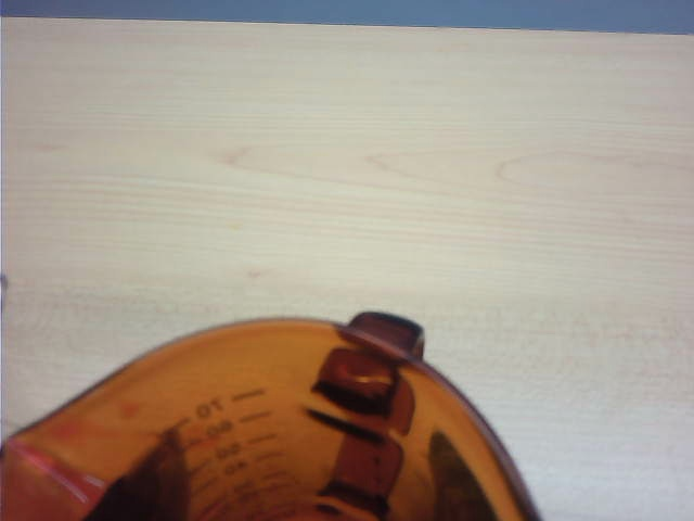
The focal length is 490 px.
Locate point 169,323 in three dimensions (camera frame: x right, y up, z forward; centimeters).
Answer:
(-6.0, -2.1, 16.3)

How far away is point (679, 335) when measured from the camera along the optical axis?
0.527ft

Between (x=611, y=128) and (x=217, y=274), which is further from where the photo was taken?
(x=611, y=128)

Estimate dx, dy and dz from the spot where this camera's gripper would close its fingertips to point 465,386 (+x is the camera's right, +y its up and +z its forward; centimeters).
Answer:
(4.2, -0.1, 5.0)

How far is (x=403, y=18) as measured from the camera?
37.7cm

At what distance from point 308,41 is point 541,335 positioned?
282mm

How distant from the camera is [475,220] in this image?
20.4cm

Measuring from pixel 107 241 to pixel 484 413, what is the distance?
15.1 cm

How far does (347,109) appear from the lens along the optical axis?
278mm

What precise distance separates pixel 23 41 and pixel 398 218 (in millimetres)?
328

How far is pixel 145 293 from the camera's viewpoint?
0.173m

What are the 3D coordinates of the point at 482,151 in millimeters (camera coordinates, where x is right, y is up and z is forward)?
(64, 53, 245)

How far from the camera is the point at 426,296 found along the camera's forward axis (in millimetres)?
172

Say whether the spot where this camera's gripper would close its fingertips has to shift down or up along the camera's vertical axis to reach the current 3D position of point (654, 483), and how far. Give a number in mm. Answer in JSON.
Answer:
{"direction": "down", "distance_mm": 20}

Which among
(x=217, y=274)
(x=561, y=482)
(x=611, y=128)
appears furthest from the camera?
(x=611, y=128)

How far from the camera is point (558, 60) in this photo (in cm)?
33.2

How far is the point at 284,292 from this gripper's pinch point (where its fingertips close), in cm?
8.3

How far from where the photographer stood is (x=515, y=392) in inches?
5.71

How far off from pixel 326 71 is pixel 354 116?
0.065 m

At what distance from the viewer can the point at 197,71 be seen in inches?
12.39

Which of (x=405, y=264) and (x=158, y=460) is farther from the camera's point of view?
(x=405, y=264)

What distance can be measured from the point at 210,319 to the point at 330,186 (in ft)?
0.283

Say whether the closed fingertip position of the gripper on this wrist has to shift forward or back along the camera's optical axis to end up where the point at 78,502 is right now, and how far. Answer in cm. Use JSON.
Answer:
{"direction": "back", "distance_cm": 3.6}

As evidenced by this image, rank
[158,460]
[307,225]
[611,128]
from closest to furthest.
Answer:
[158,460] → [307,225] → [611,128]

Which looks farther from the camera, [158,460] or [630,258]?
[630,258]

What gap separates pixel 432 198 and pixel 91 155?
0.538 feet

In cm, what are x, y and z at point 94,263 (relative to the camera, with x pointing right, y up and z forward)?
(-9.6, -0.2, 18.4)
